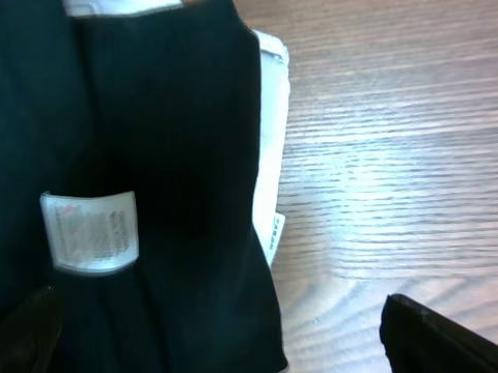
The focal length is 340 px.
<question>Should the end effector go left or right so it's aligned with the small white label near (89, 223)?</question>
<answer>left</answer>
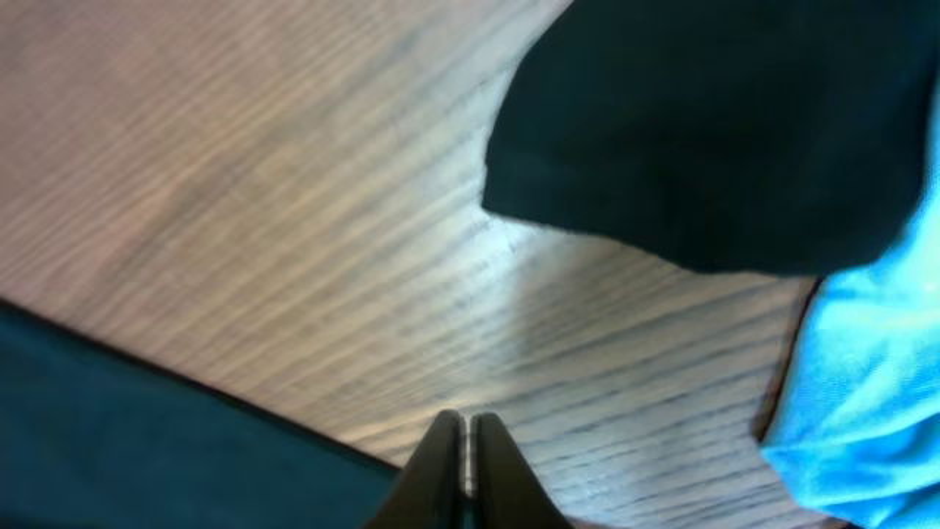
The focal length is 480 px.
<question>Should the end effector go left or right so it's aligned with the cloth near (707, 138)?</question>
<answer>right</answer>
